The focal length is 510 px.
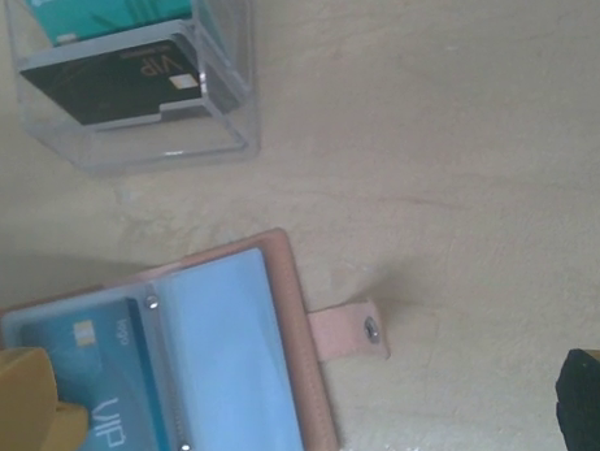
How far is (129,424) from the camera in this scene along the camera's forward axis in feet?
0.81

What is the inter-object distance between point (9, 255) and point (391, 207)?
0.23m

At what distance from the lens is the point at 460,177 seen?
21.8cm

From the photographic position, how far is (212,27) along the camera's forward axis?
21.7 cm

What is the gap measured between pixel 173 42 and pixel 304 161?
8.0 cm

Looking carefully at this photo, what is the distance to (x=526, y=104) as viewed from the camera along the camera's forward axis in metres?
0.21

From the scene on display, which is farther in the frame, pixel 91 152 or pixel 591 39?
pixel 91 152

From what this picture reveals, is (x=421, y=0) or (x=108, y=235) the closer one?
(x=421, y=0)

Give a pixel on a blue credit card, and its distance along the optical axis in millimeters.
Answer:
(107, 387), 245 millimeters

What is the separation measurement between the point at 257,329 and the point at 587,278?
14.2 centimetres

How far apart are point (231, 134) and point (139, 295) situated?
94 millimetres

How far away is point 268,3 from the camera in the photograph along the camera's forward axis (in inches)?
9.92

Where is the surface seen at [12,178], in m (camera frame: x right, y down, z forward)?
(-0.175, -0.029, 0.308)

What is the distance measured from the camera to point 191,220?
0.26 m

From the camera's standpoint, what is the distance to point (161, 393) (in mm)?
254

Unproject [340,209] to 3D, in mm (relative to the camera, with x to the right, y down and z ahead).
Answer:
(19, -8, 236)

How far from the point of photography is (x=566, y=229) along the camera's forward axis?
204mm

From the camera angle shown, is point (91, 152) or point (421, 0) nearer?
point (421, 0)
